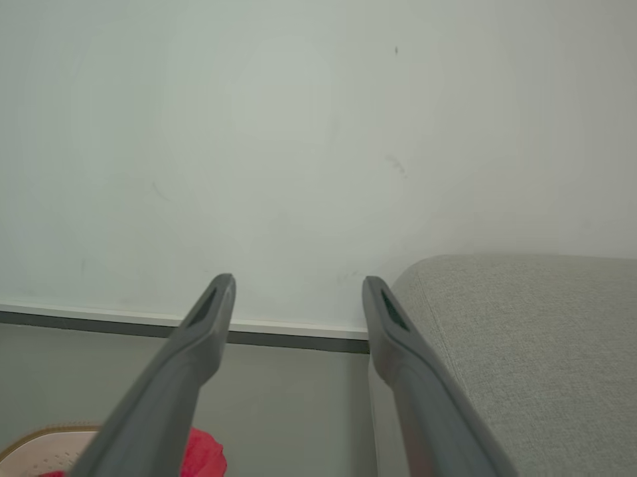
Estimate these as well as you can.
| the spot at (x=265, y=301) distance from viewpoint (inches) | 27.2 |
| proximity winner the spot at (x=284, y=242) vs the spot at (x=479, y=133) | spot at (x=479, y=133) |
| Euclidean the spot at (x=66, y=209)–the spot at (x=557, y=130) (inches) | 34.8 |
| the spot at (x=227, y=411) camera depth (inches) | 23.1 |
